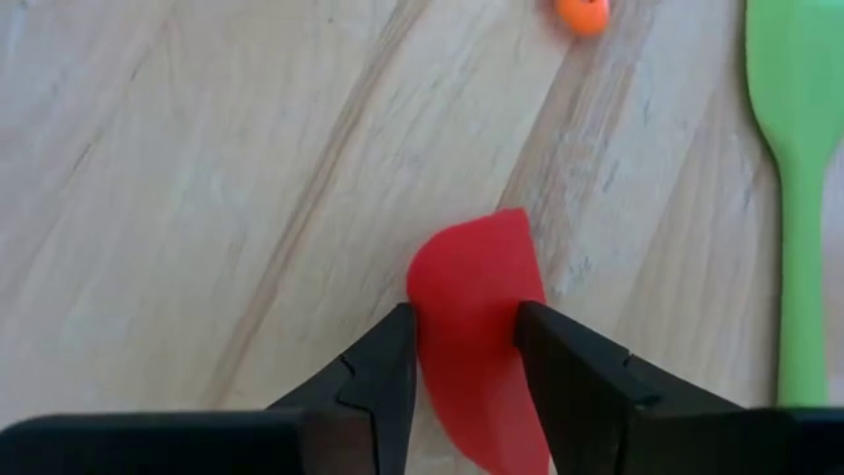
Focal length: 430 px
Query: need to line the fingers up with the green spatula near 795,27, which way, left or right?
Result: right
Query: Report the distance the green spatula near 795,27 lies ahead of the fingertips along the gripper's heading. Round it.
Result: roughly 0.03 m
Query: Give me the depth of the red spatula near 472,276. Round it.
Result: roughly 0.10 m
